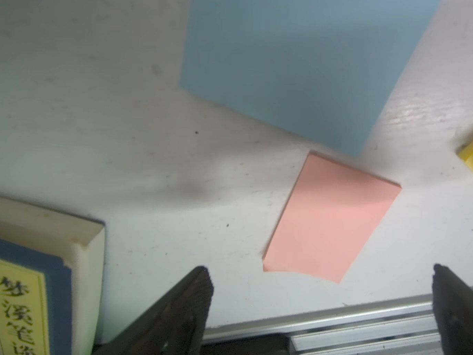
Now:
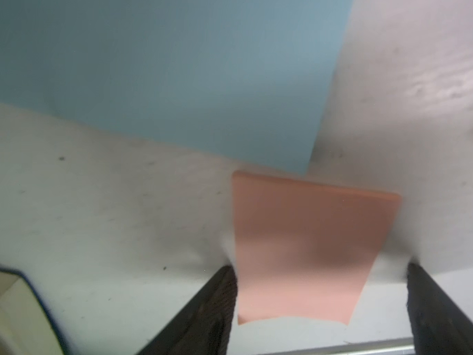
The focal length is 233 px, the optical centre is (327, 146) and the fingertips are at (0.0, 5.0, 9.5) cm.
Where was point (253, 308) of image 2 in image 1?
[275, 261]
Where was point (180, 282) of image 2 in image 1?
[233, 240]
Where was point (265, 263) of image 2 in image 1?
[300, 223]
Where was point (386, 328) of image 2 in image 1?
[376, 290]
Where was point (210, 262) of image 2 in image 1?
[263, 222]
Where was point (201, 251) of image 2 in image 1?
[260, 212]
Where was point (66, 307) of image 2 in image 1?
[122, 261]
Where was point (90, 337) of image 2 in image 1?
[123, 296]
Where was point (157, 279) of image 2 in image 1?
[216, 235]
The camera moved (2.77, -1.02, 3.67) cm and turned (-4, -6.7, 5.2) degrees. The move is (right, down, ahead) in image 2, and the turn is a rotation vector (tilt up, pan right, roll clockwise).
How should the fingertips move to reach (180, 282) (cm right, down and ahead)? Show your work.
In image 1: (233, 240)
Lens distortion: small
Without the rotation = (233, 240) rotated by (4, 6.7, -5.2) degrees = (273, 225)
Disparity in x = 273 - 180 = 93 px
Pixels from centre = 273 - 327 = -54 px
Depth = (focal length * move right - pixels from centre * move ahead) / disparity = (233 * 2.77 - (-54) * 3.67) / 93 = (645.41 - (-198.18)) / 93 = 843.59 / 93 = 9.1 cm
Right of the camera ~ -5.7 cm
Down from the camera ~ 5.0 cm
Offset = (right, down, depth) - fingertips = (-5.7, 5.0, 9.1) - (0.0, 5.0, 9.5) = (-5.7, 0.0, -0.4) cm
Between the fingers? no
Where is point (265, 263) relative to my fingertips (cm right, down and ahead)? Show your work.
In image 1: (300, 223)
Lens distortion: small
Without the rotation = (300, 223) rotated by (4, 6.7, -5.2) degrees = (334, 206)
Disparity in x = 334 - 265 = 69 px
Pixels from centre = 334 - 327 = 7 px
Depth = (focal length * move right - pixels from centre * move ahead) / disparity = (233 * 2.77 - 7 * 3.67) / 69 = (645.41 - 25.69) / 69 = 619.72 / 69 = 9.0 cm
Right of the camera ~ -2.4 cm
Down from the camera ~ 4.2 cm
Offset = (right, down, depth) - fingertips = (-2.4, 4.2, 9.0) - (0.0, 5.0, 9.5) = (-2.4, -0.8, -0.5) cm
Between the fingers? maybe
